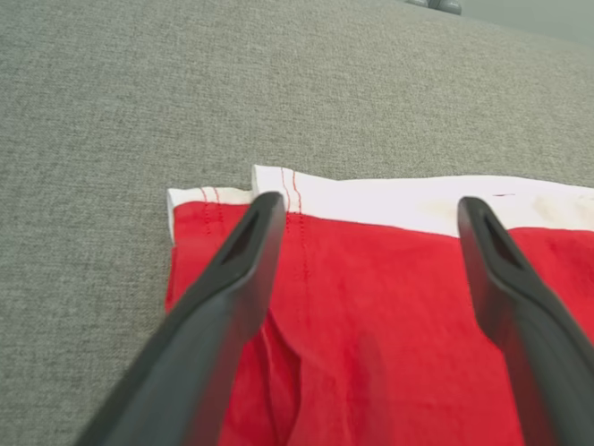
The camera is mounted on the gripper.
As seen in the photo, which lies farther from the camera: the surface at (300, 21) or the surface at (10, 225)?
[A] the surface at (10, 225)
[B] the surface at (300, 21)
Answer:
B
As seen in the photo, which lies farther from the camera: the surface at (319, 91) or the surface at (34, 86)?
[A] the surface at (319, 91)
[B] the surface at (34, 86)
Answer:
A
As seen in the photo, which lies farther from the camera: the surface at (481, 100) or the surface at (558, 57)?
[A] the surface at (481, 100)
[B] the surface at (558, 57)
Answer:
B
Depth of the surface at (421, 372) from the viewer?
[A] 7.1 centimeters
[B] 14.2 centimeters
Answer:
B
